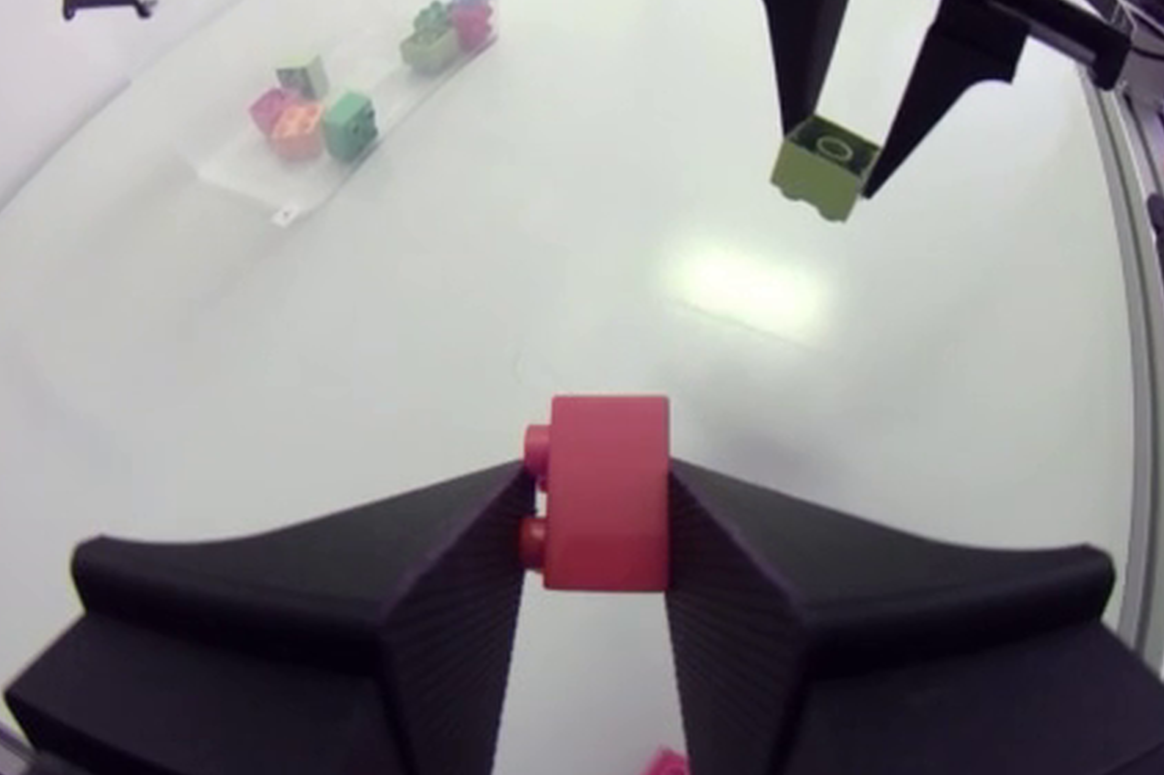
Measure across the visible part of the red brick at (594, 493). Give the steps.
Real span ≈ 3.2 cm
Edges: (594, 395), (594, 591)
Span in pixels = 591 - 395 = 196 px
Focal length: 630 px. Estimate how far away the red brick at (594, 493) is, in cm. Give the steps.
Depth = focal length × real span / span in pixels = 630 × 3.2 / 196 = 10.3 cm
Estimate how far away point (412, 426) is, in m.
0.27
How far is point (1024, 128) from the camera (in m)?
0.38
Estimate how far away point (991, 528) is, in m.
0.22
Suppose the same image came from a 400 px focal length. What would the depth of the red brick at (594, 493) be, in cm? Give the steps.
Depth = focal length × real span / span in pixels = 400 × 3.2 / 196 = 6.5 cm
